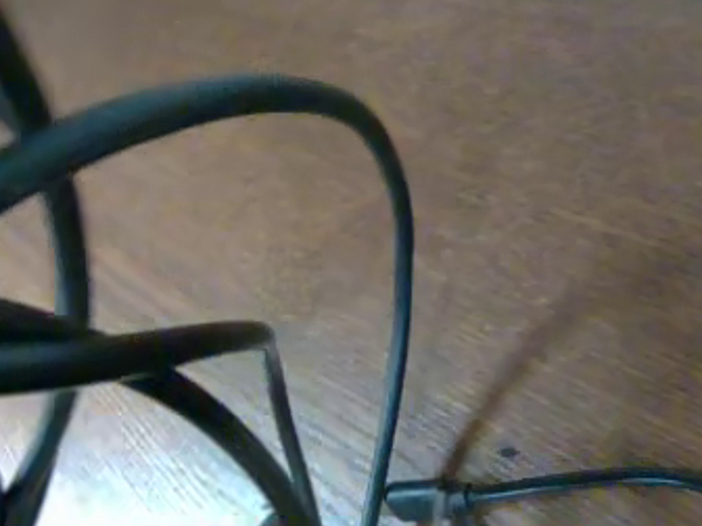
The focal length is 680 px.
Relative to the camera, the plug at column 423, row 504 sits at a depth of 16.0 cm.
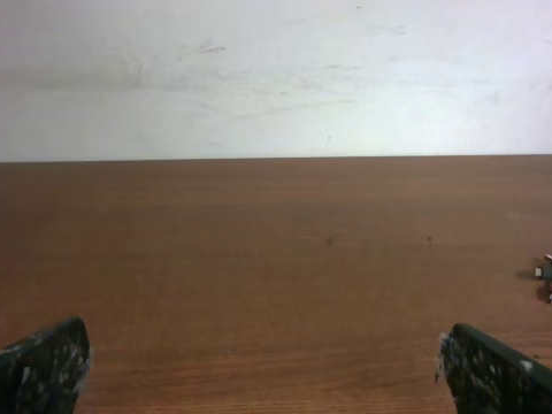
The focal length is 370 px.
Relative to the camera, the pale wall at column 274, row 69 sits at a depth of 56.3 cm.
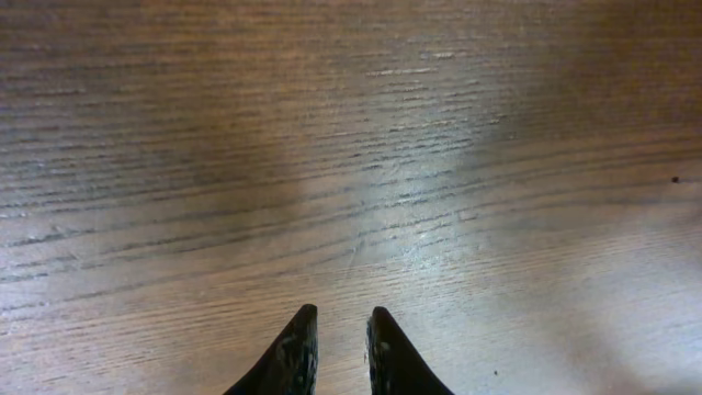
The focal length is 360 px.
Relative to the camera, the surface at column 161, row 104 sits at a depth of 7.9 cm.
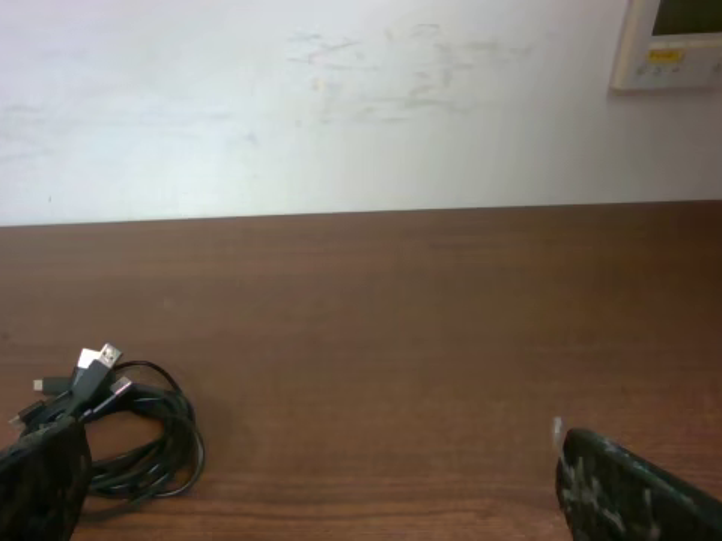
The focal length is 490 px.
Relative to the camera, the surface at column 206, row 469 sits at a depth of 28.8 cm.
